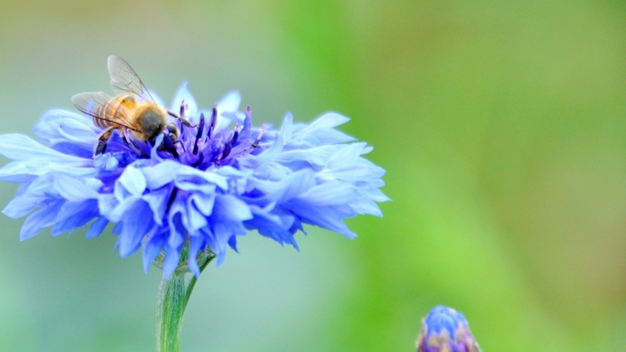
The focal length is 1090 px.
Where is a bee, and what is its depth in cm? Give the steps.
Position in the image: (127, 109)
Opposite edges: (75, 95), (178, 133)
Span in the image = sqrt((178 - 75)^2 + (133 - 95)^2) = 110 px
Real span ≈ 1.3 cm
Distance = focal length * real span / span in the image = 1090 * 1.3 / 110 = 12.9 cm
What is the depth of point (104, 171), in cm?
11.4
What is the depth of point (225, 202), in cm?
10.6
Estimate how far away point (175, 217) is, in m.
0.107
